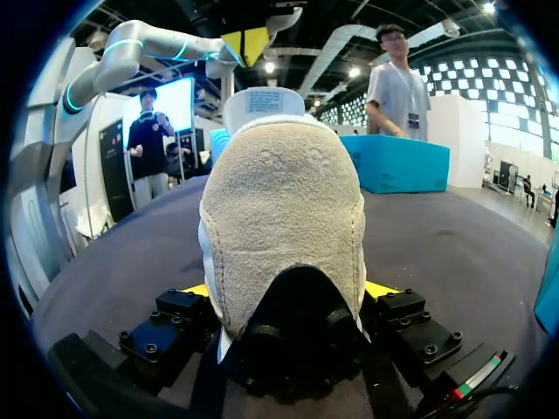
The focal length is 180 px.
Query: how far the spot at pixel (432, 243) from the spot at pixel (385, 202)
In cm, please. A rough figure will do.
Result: 17
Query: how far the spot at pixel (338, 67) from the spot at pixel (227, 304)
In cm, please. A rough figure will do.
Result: 679
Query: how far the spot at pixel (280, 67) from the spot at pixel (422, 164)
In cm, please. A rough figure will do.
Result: 634
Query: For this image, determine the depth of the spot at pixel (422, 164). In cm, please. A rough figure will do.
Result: 38
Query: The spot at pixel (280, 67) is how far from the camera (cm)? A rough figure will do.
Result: 460
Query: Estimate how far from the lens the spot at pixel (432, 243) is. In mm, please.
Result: 188
